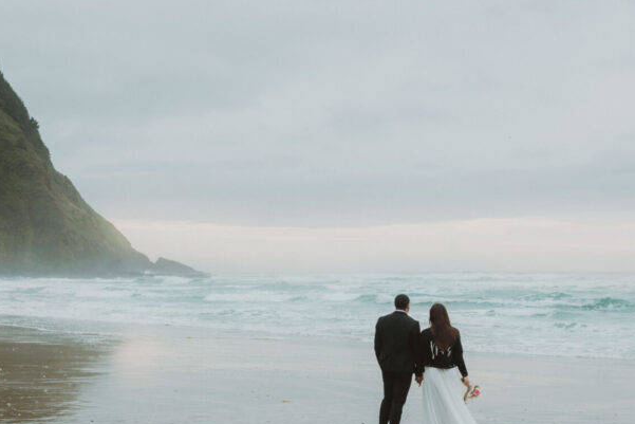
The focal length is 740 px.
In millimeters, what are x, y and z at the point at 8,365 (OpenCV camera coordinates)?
(-5774, 2874, 13285)

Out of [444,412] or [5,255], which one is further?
[5,255]

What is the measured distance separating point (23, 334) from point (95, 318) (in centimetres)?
715

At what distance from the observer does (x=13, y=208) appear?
73.2 m

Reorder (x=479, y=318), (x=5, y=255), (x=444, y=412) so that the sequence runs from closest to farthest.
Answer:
(x=444, y=412), (x=479, y=318), (x=5, y=255)

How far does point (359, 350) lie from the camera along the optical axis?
1787 centimetres

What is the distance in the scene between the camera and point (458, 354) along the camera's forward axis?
8524 millimetres

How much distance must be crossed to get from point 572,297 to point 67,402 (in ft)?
119

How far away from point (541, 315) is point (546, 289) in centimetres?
1799

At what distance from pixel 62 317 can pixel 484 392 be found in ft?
61.8

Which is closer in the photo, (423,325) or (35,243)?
(423,325)

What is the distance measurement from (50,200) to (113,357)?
66111 millimetres

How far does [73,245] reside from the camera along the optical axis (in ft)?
248

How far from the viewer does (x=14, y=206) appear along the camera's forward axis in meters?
73.4

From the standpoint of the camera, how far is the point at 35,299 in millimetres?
37254

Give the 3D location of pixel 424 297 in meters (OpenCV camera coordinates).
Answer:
(6.11, 4.99, 43.86)

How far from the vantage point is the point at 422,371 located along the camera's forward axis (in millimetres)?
8621

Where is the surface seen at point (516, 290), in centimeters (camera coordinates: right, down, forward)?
(1268, 509, 4947)

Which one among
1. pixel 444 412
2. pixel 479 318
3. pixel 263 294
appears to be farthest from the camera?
pixel 263 294

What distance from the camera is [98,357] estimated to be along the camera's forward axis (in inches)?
588

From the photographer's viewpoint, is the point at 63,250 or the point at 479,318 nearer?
the point at 479,318

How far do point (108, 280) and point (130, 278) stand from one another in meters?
7.70

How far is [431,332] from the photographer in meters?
8.59
